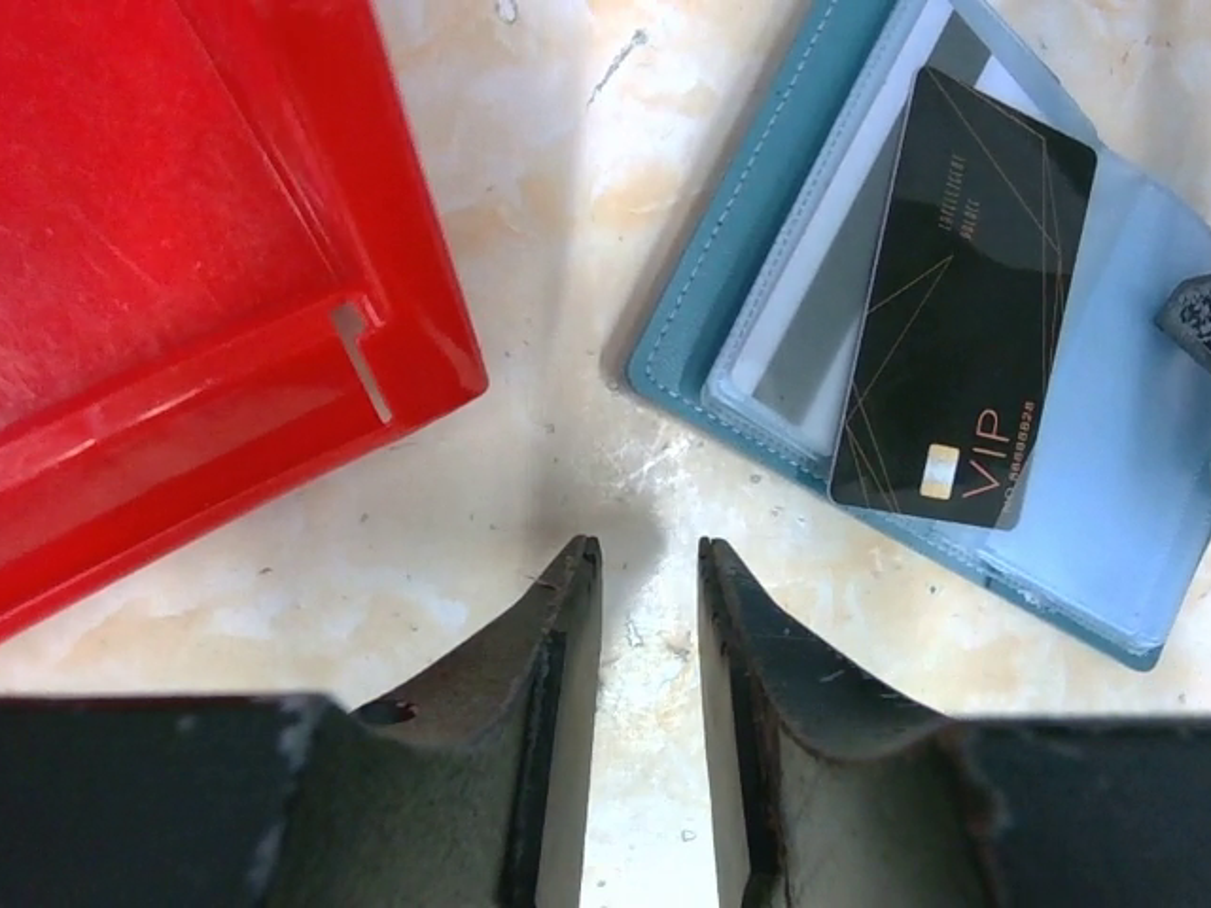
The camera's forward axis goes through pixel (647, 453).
Q: Identify the black VIP card and give its position relative to the camera as x, y, z in inches, using the axes x forward, y left, z up.
A: [6.6, -2.5, 1.2]
